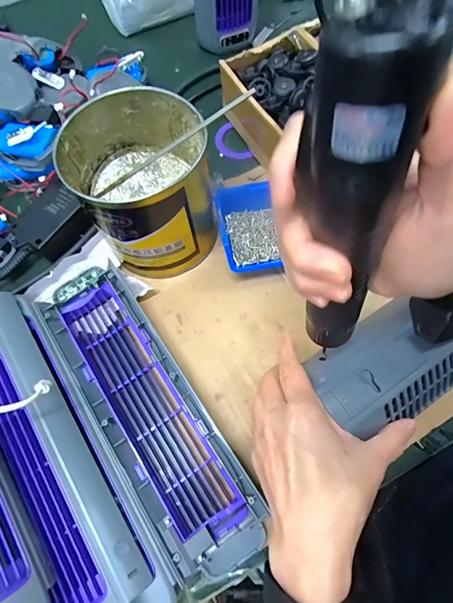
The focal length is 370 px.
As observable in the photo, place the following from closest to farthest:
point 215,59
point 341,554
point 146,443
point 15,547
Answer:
1. point 341,554
2. point 15,547
3. point 146,443
4. point 215,59

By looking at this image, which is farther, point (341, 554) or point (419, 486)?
point (419, 486)

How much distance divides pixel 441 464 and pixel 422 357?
0.161 meters

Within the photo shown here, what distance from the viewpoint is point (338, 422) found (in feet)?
0.828

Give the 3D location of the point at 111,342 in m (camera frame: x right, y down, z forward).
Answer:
(-0.111, 0.039, 0.351)

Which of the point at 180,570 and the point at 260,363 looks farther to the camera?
the point at 260,363

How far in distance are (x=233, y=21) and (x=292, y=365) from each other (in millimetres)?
454

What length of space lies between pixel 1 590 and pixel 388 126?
311 millimetres

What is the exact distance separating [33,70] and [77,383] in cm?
38.1

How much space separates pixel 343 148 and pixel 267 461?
0.204 meters

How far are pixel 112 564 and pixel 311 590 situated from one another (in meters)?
0.137

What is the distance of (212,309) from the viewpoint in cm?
36.8

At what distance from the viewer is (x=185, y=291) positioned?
0.376 metres

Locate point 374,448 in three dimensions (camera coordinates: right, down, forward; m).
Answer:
(0.101, 0.101, 0.249)

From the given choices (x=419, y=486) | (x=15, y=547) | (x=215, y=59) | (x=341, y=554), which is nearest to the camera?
(x=341, y=554)

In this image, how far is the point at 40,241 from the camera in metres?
0.366

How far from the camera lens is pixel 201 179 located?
324 millimetres

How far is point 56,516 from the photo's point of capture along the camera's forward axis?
261 mm

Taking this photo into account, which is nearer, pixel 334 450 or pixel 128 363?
pixel 334 450

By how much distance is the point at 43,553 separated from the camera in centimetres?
24.5

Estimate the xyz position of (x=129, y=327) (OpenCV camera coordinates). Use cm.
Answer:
(-9.4, 2.5, 35.4)

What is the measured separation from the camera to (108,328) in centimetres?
35.5

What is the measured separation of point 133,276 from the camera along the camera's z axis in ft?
1.233
